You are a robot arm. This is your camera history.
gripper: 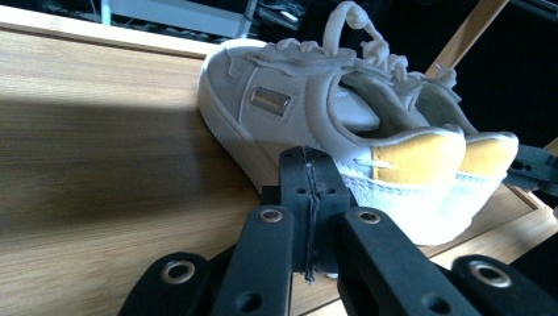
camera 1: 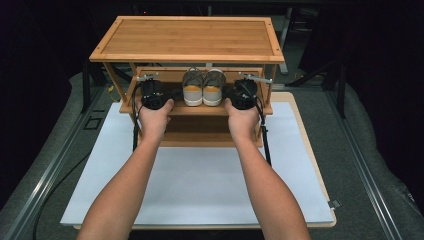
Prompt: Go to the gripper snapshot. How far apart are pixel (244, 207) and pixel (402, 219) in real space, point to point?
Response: approximately 68 millimetres

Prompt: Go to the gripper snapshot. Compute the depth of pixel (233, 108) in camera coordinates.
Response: approximately 147 millimetres

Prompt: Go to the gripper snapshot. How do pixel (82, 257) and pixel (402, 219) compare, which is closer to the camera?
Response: pixel (82, 257)

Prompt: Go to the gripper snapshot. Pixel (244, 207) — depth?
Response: approximately 132 millimetres

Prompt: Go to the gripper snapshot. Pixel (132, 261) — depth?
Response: approximately 97 millimetres

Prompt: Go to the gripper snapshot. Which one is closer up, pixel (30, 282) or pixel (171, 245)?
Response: pixel (30, 282)

